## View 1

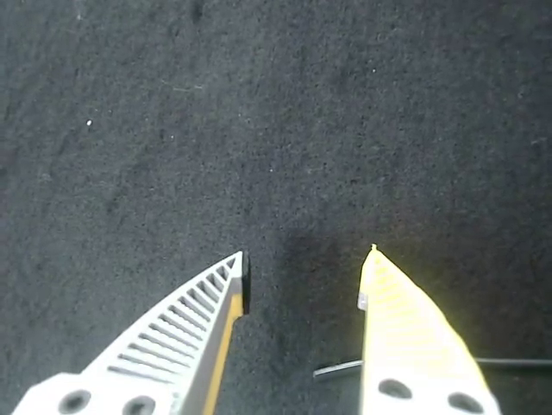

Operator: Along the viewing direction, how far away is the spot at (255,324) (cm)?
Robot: 14.2 cm
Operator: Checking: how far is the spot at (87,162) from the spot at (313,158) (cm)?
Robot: 9.3 cm
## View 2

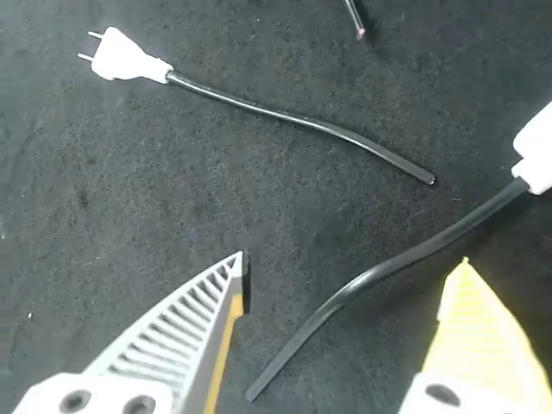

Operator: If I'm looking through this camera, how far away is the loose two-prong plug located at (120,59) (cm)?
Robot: 19.2 cm
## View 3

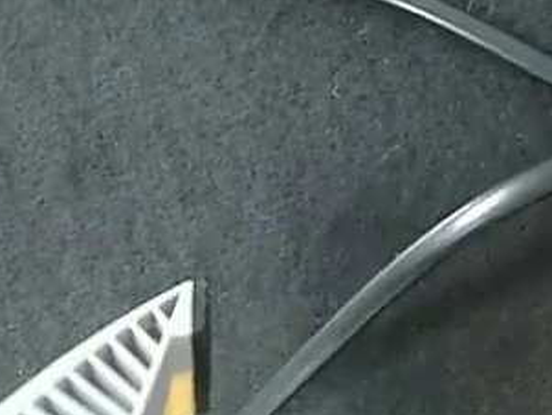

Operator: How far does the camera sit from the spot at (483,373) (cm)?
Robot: 14.5 cm
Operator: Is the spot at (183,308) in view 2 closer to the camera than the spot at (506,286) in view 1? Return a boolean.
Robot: True
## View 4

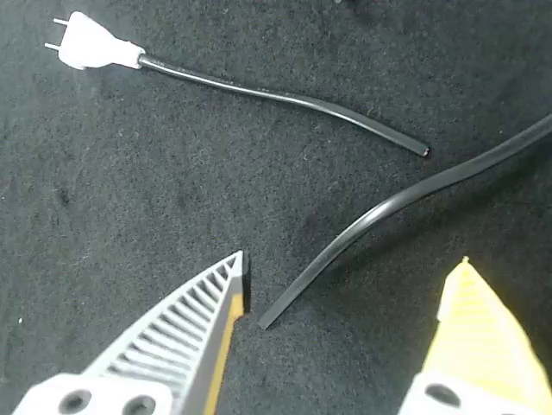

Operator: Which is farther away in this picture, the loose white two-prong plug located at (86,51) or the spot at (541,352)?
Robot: The loose white two-prong plug located at (86,51)
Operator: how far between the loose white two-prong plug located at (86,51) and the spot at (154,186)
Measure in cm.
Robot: 7.1 cm
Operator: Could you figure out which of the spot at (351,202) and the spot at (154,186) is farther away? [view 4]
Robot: The spot at (154,186)
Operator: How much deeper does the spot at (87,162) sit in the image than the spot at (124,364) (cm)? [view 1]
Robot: 8.2 cm
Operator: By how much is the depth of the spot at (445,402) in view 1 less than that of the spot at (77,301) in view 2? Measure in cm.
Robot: 11.9 cm
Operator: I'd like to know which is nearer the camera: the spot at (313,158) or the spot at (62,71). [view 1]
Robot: The spot at (313,158)
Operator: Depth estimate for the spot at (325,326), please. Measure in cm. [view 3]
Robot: 15.3 cm
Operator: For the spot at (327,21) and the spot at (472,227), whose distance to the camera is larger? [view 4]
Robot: The spot at (327,21)
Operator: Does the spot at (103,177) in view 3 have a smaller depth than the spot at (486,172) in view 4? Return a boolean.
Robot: False
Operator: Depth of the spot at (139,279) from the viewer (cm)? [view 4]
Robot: 17.0 cm
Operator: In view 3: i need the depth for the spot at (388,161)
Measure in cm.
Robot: 15.2 cm
